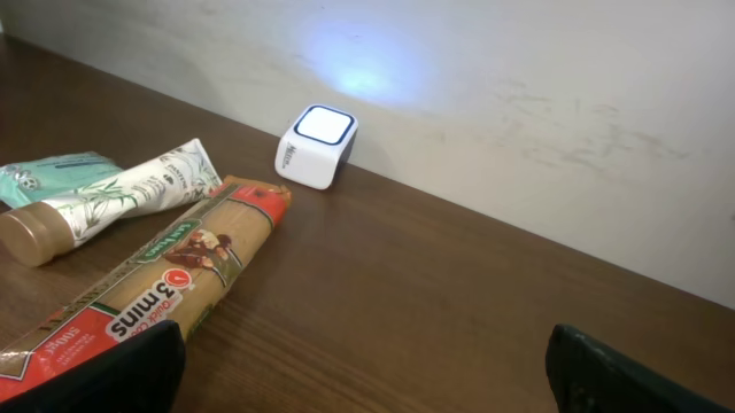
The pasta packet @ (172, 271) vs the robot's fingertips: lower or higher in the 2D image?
higher
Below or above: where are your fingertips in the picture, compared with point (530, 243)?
below
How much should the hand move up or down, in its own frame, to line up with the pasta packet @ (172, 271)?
down 0.097m
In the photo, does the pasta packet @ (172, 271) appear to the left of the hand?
yep
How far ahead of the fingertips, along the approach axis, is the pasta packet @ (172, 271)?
approximately 0.170m
